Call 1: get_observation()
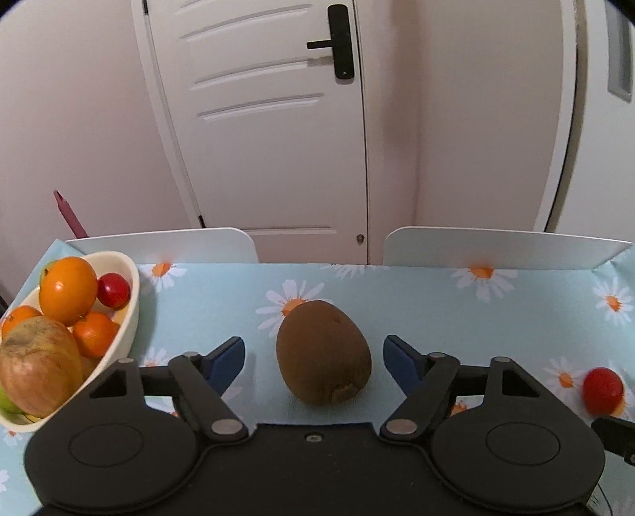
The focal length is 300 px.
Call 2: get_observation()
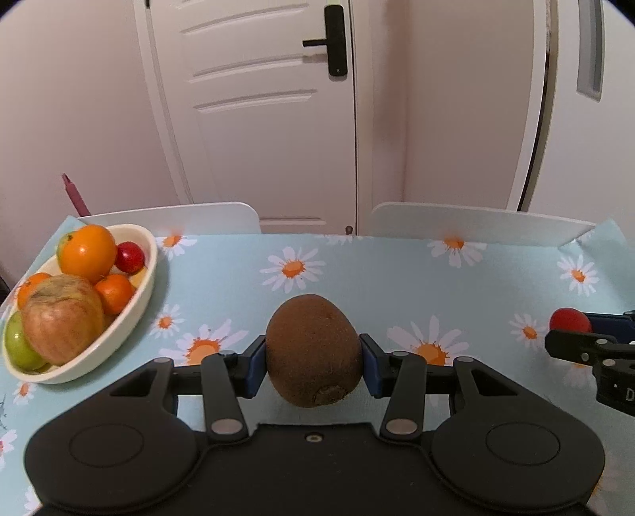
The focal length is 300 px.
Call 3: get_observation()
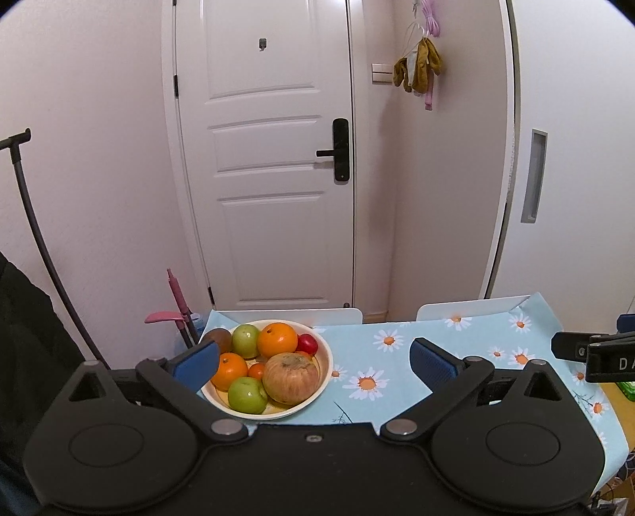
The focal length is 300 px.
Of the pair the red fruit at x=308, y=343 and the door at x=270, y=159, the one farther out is the door.
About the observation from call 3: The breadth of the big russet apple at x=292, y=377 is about 0.07 m.
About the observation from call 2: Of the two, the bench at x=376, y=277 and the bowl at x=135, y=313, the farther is the bench.
